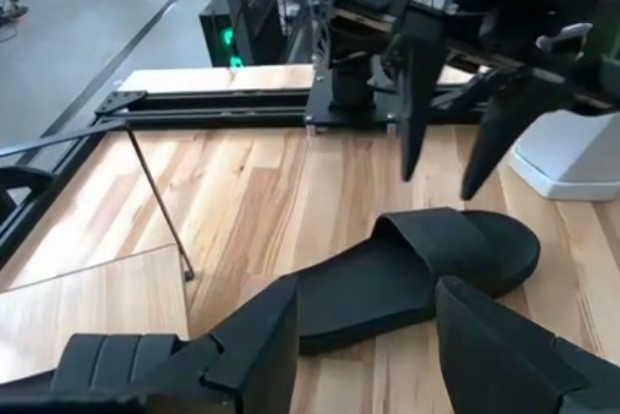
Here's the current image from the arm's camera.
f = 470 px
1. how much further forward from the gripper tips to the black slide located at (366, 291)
265 mm
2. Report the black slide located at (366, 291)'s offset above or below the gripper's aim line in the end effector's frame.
143 mm down
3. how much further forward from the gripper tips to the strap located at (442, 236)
274 mm
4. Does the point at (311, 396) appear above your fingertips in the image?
no
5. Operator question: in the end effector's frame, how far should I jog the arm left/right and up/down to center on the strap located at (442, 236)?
83 mm to the right, 96 mm down
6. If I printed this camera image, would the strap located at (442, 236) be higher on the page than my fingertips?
yes
